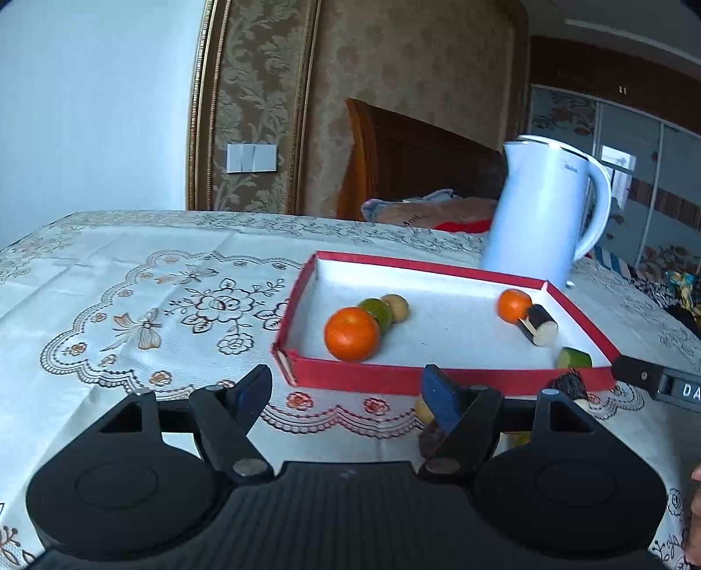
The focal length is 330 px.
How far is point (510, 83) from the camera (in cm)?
219.1
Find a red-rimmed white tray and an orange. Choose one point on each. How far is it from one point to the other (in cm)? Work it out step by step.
Red-rimmed white tray: at (454, 329), depth ≈ 32.1 cm
Orange: at (351, 331), depth ≈ 24.7 cm
Gap across the image ≈ 10.6 cm
Depth gap = 32.1 - 24.7 = 7.4 cm
Total distance = √(gap across the image² + depth gap²) = √(10.6² + 7.4²) = 12.9 cm
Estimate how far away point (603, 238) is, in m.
2.695
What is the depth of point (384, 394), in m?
0.231
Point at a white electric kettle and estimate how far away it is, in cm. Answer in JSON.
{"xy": [534, 234], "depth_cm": 41.1}
